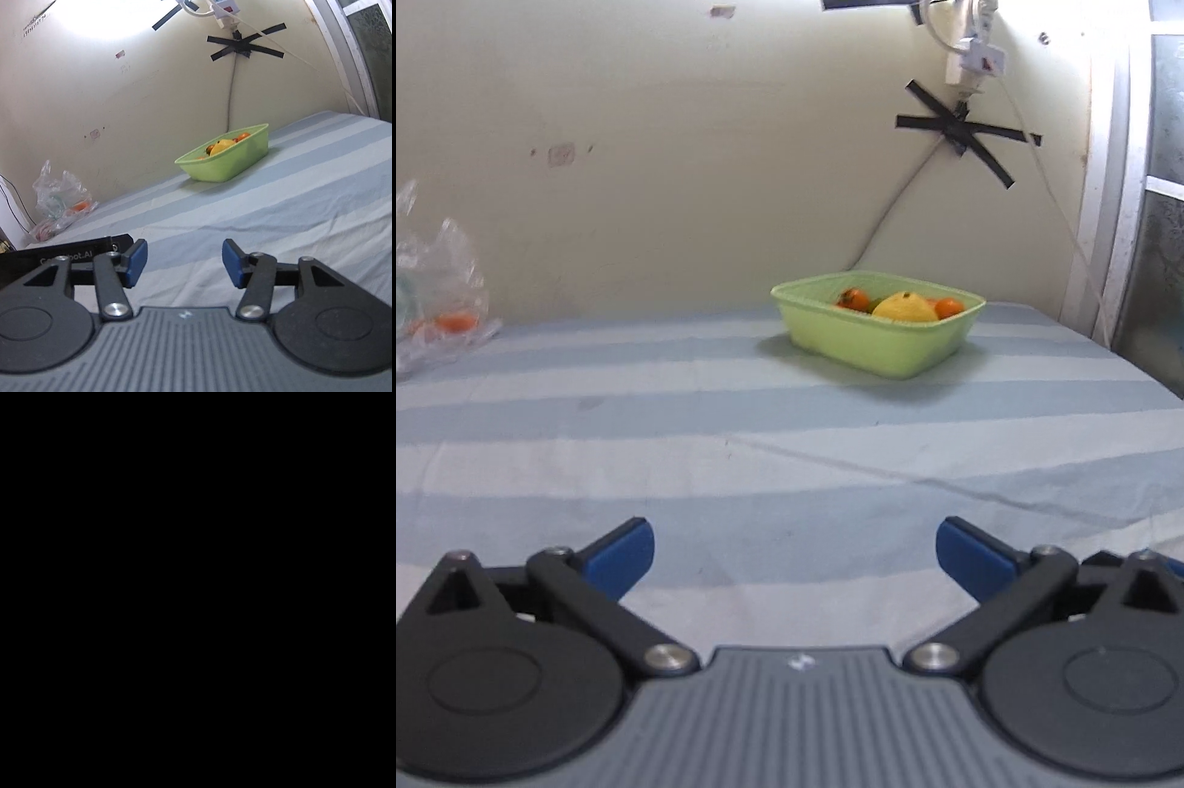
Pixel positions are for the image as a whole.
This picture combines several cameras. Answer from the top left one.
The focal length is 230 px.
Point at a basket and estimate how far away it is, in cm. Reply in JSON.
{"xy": [229, 164], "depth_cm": 37.2}
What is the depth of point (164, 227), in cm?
34.8
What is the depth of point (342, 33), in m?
0.384
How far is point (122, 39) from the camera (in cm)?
51.7
